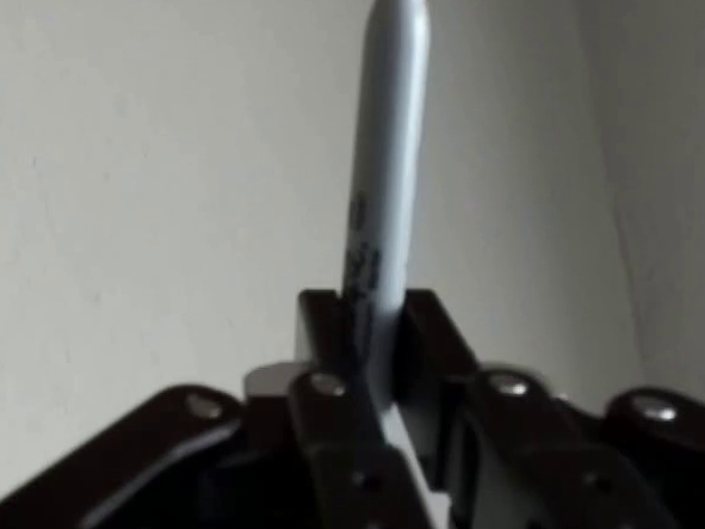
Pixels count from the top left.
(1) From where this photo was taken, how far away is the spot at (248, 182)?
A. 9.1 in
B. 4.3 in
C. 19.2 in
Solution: C
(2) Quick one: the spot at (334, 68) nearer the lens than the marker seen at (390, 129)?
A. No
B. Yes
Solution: A
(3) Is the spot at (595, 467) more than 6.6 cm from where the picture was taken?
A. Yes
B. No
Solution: A
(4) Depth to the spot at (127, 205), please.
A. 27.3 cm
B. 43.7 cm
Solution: B
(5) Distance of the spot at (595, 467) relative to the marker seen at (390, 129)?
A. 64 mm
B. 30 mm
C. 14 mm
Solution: A
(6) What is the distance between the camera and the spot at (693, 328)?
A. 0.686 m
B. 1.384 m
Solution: A
